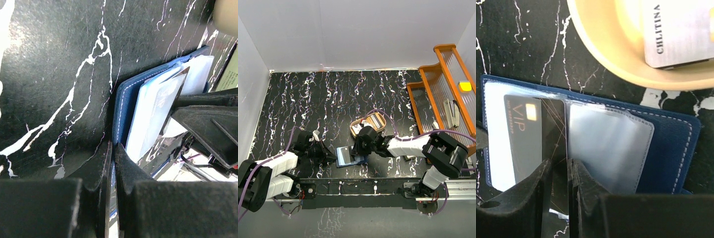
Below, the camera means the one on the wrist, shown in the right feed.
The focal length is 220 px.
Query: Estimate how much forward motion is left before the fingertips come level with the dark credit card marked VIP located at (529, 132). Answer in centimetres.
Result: That'd be 2 centimetres.
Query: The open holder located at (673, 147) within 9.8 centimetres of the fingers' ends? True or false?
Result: True.
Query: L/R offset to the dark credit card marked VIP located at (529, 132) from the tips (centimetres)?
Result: 2 centimetres left.
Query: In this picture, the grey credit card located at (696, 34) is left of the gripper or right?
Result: Right!
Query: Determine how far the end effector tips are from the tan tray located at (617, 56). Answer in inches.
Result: About 3 inches.
